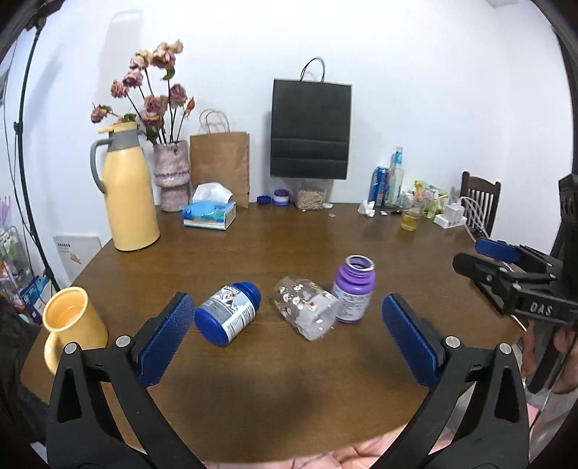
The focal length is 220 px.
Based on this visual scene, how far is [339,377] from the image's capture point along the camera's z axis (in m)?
0.233

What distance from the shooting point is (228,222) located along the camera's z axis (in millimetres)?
612

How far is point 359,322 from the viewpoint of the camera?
322mm

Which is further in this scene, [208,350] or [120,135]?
[120,135]

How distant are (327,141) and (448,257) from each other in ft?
1.679

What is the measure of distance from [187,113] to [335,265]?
539mm

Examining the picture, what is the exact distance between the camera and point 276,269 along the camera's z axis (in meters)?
0.450

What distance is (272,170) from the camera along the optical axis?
68.5 centimetres

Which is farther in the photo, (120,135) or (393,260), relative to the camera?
(393,260)

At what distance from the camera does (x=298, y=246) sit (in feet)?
1.785

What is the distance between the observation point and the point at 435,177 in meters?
0.907

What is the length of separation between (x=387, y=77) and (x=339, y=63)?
21.7 centimetres

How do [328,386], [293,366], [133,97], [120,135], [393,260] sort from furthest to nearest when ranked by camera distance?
[133,97]
[393,260]
[120,135]
[293,366]
[328,386]

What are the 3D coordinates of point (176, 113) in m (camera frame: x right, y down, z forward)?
(-0.398, -0.418, 0.645)

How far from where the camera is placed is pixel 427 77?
2.218 feet

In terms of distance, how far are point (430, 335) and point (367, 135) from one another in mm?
869

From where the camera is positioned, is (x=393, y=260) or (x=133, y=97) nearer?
(x=393, y=260)

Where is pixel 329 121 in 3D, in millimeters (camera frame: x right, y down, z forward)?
(128, -340, 628)

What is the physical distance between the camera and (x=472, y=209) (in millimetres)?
819

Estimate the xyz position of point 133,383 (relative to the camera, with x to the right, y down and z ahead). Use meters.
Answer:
(-0.048, 0.048, 0.044)

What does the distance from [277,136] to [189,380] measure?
649 mm

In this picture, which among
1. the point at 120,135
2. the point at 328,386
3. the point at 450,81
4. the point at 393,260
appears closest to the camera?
the point at 328,386

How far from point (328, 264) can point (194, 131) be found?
0.637 m
